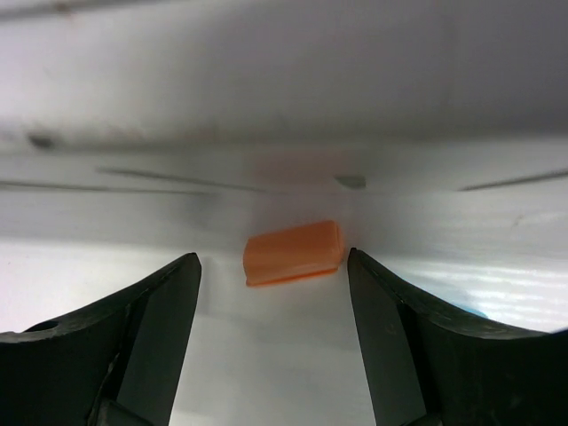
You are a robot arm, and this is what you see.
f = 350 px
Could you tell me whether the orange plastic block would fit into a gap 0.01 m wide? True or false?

False.

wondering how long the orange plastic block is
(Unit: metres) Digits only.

0.042

